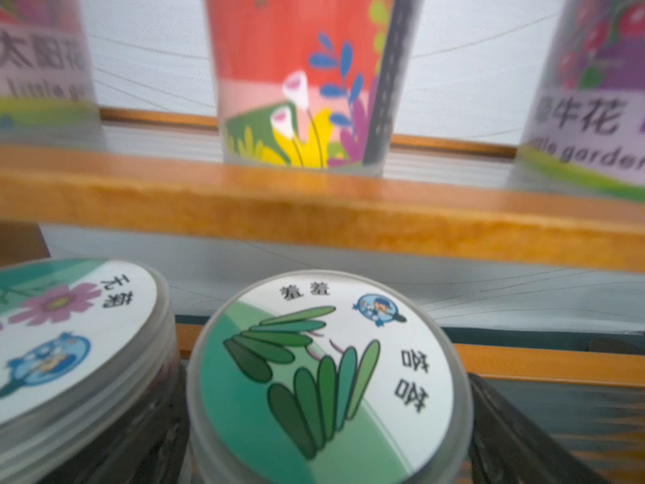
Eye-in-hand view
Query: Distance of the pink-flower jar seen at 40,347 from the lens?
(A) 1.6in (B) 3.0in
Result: (B)
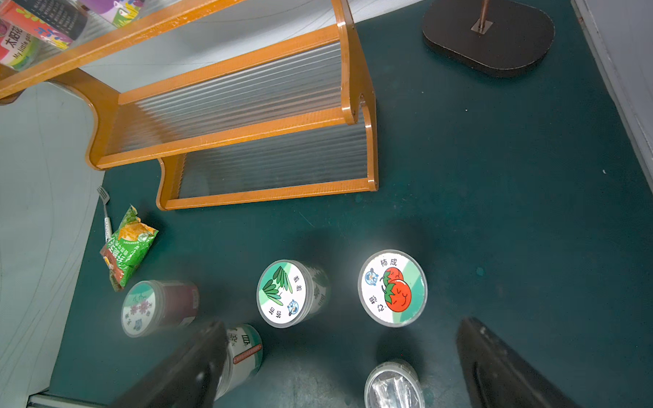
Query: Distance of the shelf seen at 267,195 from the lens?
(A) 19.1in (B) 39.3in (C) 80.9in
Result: (A)
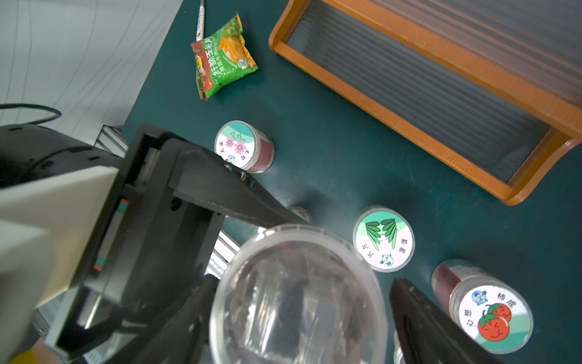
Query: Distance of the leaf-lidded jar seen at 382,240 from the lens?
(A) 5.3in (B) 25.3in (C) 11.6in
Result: (C)
